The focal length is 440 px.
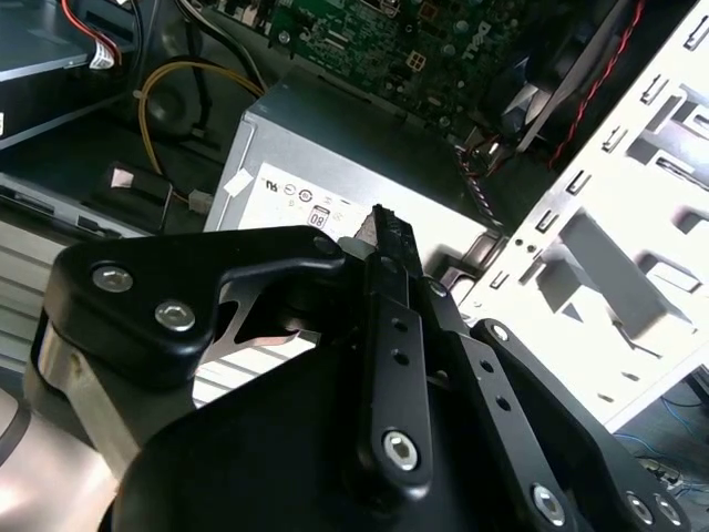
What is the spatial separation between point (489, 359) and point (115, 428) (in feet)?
0.238

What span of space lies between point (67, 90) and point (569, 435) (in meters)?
0.305

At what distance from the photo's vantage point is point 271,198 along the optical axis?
21.8 cm

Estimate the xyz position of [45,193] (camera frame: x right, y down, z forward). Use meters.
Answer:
(-0.151, -0.034, 0.214)

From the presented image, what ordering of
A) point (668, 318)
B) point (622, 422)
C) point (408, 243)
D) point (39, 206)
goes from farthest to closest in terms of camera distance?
point (622, 422), point (668, 318), point (39, 206), point (408, 243)

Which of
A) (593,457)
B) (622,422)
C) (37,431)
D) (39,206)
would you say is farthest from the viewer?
(622,422)

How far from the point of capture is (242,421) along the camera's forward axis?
6.5 centimetres

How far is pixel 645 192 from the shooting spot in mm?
364

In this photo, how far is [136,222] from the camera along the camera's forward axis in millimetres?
226

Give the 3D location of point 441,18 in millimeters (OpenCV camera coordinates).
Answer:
(60, -165, 295)

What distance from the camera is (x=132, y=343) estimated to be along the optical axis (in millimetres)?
67

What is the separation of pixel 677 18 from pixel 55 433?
1.695ft

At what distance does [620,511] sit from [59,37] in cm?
34.6

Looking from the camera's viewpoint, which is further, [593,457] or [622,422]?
[622,422]

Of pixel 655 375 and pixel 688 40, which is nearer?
pixel 688 40

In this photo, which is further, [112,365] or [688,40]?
[688,40]

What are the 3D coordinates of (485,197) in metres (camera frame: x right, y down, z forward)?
(0.079, -0.038, 0.260)

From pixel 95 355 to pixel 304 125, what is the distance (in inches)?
6.64

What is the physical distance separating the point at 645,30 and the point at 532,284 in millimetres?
282

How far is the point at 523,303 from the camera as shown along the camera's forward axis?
43.6 cm

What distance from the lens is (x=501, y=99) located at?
257 millimetres

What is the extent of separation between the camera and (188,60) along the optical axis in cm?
28.9

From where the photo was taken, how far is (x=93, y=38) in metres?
0.255
